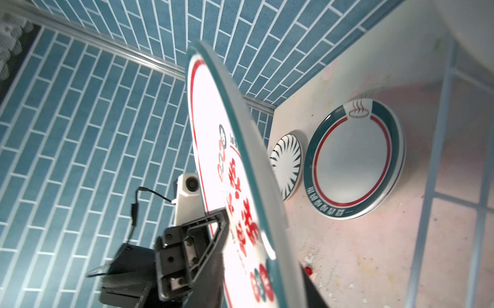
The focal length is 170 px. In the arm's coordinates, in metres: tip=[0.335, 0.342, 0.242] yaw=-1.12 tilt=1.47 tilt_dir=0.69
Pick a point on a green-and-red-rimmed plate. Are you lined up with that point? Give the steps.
Green-and-red-rimmed plate: pixel (353, 160)
Where the gripper would land, going straight down: (480, 298)
Gap right in the image ~ -0.021 m
Gap up in the image ~ 0.191 m
Image right, in the arm's axes = (cos(yaw), sin(yaw)) = (cos(-1.12), sin(-1.12)) = (0.436, -0.900)
Image up, in the arm's axes = (-sin(yaw), cos(yaw)) = (0.900, 0.436)
Move = gap right * image right + gap up * image up = -0.021 * (0.436, -0.900) + 0.191 * (0.900, 0.436) = (0.163, 0.102) m
Goal = tip + move = (0.335, 0.342) + (0.163, 0.102) = (0.498, 0.444) m
Distance to move = sqrt(0.163**2 + 0.102**2) = 0.192 m
Lined up (within 0.02 m)? 0.192 >= 0.02, so no
